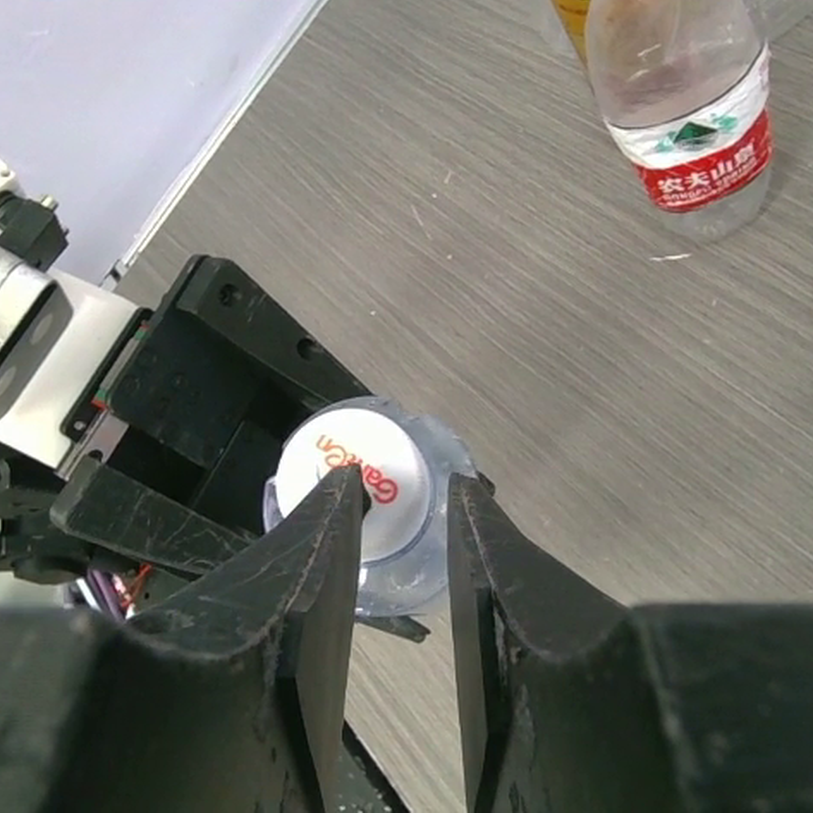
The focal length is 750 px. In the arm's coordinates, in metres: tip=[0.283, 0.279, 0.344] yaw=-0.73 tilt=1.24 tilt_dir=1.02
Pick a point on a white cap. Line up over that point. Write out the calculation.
White cap: at (353, 435)
Where the gripper would land: (674, 589)
Error right in the image: about -0.012 m
Error up in the image: about 0.012 m
Image right, in the arm's axes = (cos(yaw), sin(yaw)) = (cos(-0.73), sin(-0.73)) = (0.745, -0.667)
Image up, in the arm's axes = (-sin(yaw), cos(yaw)) = (0.667, 0.745)
Move = error right * image right + error up * image up = -0.012 * (0.745, -0.667) + 0.012 * (0.667, 0.745) = (-0.001, 0.017) m
New position = tip + move = (0.283, 0.279) + (-0.001, 0.017) = (0.282, 0.296) m
Distance to move = sqrt((-0.001)^2 + 0.017^2) = 0.017 m
Lined up before the move (within 0.02 m)? 0.017 < 0.02, so yes
